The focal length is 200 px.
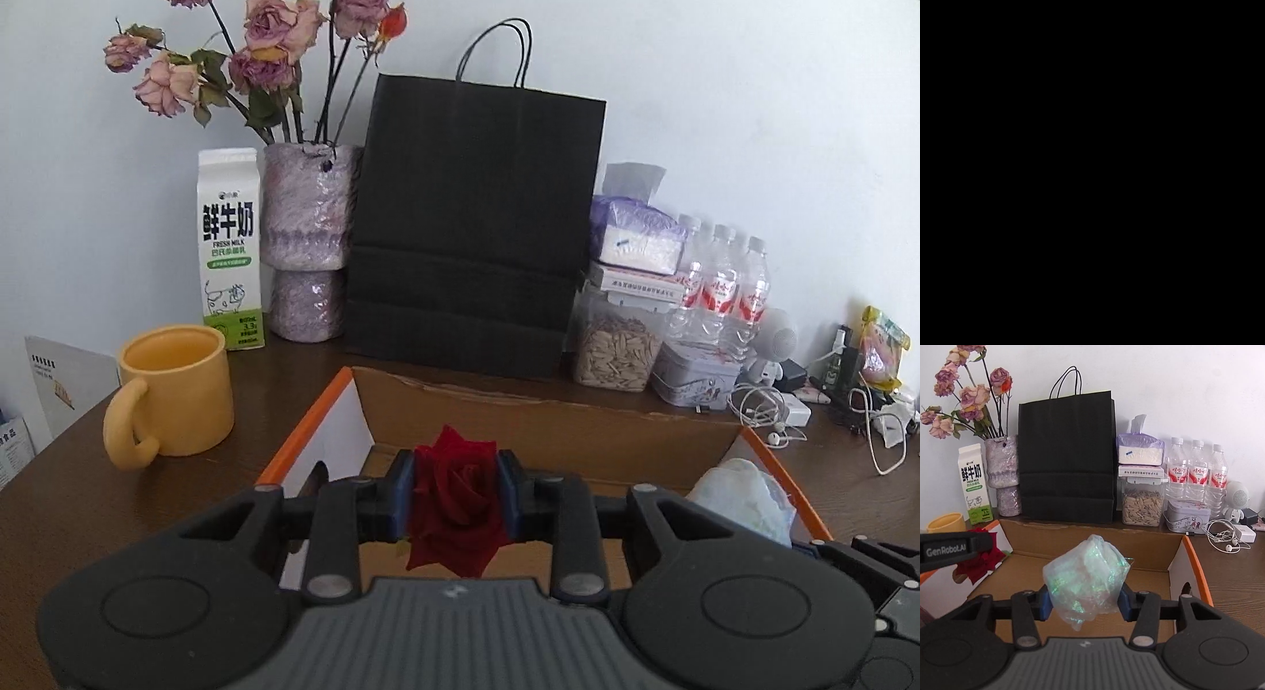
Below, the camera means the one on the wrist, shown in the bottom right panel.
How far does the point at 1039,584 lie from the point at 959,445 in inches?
27.64

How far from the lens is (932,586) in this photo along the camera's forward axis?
0.18 m

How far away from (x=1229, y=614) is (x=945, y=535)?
32.7cm

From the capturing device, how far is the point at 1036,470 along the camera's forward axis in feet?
1.63

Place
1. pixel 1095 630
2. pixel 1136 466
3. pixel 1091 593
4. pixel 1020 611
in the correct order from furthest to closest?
pixel 1136 466
pixel 1095 630
pixel 1091 593
pixel 1020 611

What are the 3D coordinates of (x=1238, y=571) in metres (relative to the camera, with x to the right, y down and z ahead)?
(0.278, 0.095, 0.288)

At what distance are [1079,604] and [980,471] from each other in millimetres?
521

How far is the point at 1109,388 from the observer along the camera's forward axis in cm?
47.6

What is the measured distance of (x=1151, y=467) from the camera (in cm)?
40.6

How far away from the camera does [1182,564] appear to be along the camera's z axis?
0.831ft

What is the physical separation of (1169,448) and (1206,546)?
27.6 centimetres

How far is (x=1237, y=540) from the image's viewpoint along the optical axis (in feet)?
1.23

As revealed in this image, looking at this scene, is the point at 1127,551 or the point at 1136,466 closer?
the point at 1127,551

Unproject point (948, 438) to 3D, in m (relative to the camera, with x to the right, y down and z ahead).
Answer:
(-0.602, -0.357, 0.624)

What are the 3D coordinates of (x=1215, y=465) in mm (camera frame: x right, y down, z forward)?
(339, -152, 460)

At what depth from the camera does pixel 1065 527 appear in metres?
0.32

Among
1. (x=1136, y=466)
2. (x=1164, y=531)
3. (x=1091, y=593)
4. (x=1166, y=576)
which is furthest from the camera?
(x=1164, y=531)

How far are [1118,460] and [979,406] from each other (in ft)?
1.23

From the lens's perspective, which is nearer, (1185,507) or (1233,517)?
(1185,507)

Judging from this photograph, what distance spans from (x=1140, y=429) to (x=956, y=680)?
1.504 ft

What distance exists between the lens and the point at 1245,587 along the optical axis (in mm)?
248

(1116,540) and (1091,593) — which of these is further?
(1116,540)

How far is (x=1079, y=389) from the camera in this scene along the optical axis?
0.46 meters
